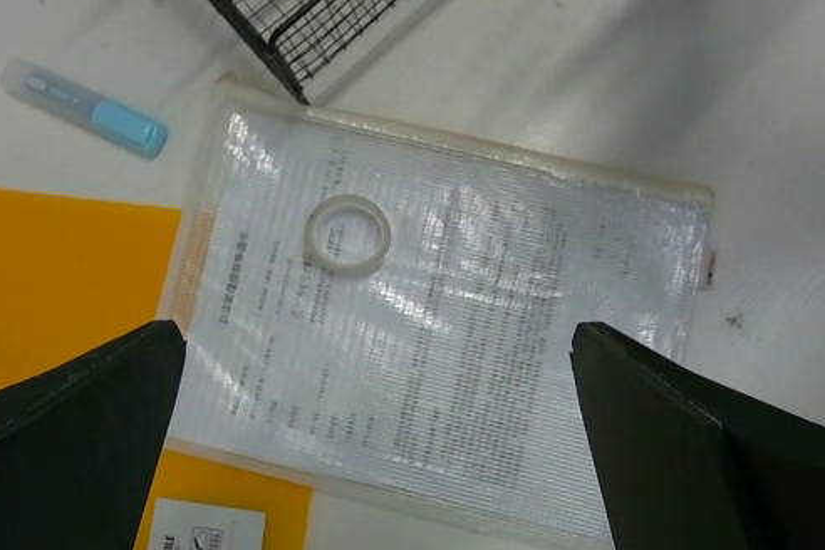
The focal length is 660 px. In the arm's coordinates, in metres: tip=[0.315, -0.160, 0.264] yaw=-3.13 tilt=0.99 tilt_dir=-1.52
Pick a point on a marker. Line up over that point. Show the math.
Marker: pixel (36, 86)
Going straight down, the gripper lands at: (417, 332)
Gap right in the picture ≈ -0.249 m
Gap up in the picture ≈ 0.162 m
Picture right, in the arm's axes = (cos(yaw), sin(yaw)) = (cos(-3.13), sin(-3.13)) = (-1.000, -0.012)
Picture up, in the arm's axes = (-sin(yaw), cos(yaw)) = (0.012, -1.000)
Move = gap right * picture right + gap up * picture up = -0.249 * (-1.000, -0.012) + 0.162 * (0.012, -1.000) = (0.251, -0.159) m
Goal = tip + move = (0.315, -0.160) + (0.251, -0.159) = (0.566, -0.319) m
Distance to move = sqrt(0.251^2 + (-0.159)^2) = 0.297 m
Lined up already (within 0.02 m)? 0.297 >= 0.02, so no
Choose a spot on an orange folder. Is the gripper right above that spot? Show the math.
Orange folder: pixel (29, 279)
Going straight down, the gripper lands at: (417, 332)
Gap right in the picture ≈ -0.255 m
Gap up in the picture ≈ 0.035 m
Picture right, in the arm's axes = (cos(yaw), sin(yaw)) = (cos(-3.13), sin(-3.13)) = (-1.000, -0.012)
Picture up, in the arm's axes = (-sin(yaw), cos(yaw)) = (0.012, -1.000)
Move = gap right * picture right + gap up * picture up = -0.255 * (-1.000, -0.012) + 0.035 * (0.012, -1.000) = (0.255, -0.032) m
Goal = tip + move = (0.315, -0.160) + (0.255, -0.032) = (0.570, -0.192) m
Distance to move = sqrt(0.255^2 + (-0.032)^2) = 0.257 m
Lined up (within 0.02 m)? 0.257 >= 0.02, so no
